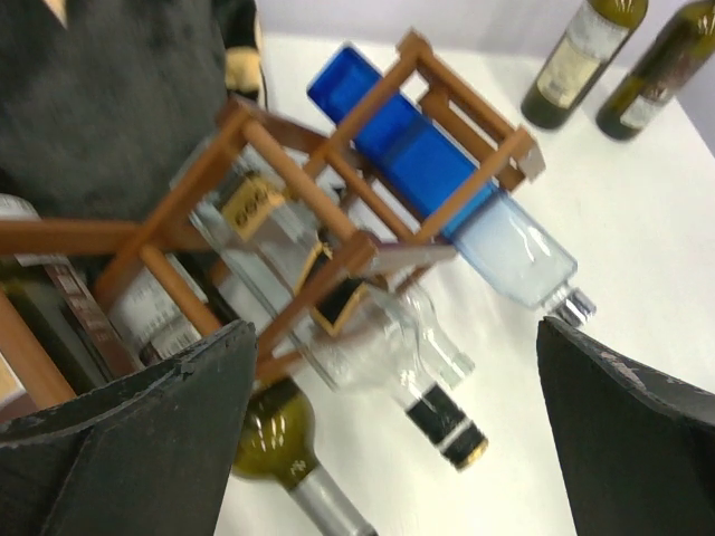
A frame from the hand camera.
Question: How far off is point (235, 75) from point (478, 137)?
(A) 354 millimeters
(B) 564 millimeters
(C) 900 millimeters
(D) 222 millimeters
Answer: (D) 222 millimeters

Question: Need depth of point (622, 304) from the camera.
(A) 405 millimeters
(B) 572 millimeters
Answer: (B) 572 millimeters

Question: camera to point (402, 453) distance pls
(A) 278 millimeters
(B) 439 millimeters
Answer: (B) 439 millimeters

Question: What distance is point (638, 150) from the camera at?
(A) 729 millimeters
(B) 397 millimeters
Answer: (A) 729 millimeters

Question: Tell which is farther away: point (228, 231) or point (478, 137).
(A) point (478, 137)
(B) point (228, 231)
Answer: (A) point (478, 137)

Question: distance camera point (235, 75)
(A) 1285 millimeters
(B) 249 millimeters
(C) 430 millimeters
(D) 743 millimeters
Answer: (C) 430 millimeters

